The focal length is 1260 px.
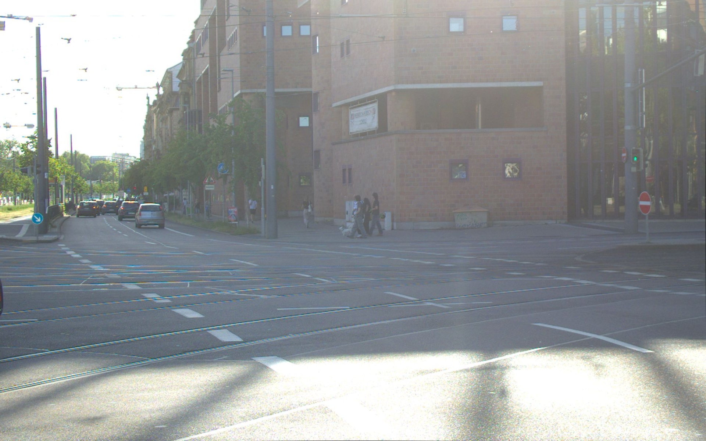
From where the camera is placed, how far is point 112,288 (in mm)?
22412

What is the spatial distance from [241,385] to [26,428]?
2308 millimetres

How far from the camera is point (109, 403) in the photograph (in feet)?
32.1

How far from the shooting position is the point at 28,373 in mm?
11862

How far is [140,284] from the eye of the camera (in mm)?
23174

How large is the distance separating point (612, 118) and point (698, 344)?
4495cm

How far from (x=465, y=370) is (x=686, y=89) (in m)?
52.0

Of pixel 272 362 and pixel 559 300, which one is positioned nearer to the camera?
pixel 272 362

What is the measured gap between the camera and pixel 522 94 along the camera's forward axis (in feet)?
203

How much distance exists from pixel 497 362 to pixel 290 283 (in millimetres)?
11761

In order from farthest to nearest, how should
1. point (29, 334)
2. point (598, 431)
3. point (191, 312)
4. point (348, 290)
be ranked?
point (348, 290) > point (191, 312) > point (29, 334) > point (598, 431)

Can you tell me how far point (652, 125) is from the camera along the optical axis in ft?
160

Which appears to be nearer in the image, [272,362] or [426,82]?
[272,362]

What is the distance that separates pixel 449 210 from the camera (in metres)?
57.2

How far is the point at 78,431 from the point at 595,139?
168 feet

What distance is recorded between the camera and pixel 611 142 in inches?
2216

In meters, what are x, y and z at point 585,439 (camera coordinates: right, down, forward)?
(1.51, 1.43, 8.10)

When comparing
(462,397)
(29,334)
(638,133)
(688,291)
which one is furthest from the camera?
(638,133)

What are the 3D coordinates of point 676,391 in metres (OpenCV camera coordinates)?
(2.53, 1.35, 9.79)

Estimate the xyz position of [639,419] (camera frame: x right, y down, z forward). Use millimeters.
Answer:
(1982, 1385, 8629)

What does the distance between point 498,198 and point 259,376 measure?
4668 centimetres

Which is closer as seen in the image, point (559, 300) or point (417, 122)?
point (559, 300)

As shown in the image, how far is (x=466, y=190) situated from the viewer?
5711 centimetres
